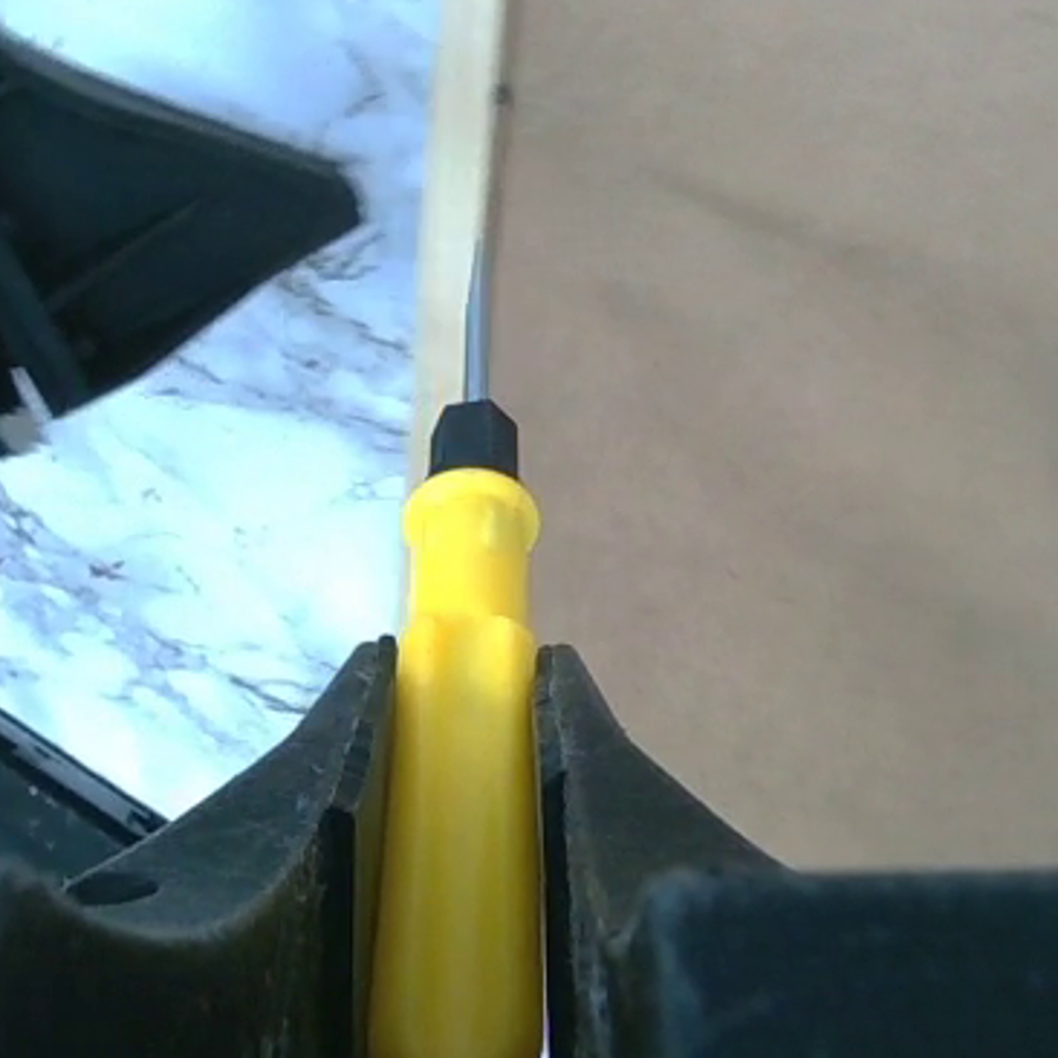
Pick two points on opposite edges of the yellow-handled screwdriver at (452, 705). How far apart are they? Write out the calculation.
Physical span ≈ 1.5 cm
Edges: (394, 705), (530, 705)
Span in pixels = 530 - 394 = 136 px
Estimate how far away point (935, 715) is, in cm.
26.6
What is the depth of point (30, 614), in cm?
38.7
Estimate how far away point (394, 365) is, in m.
0.314
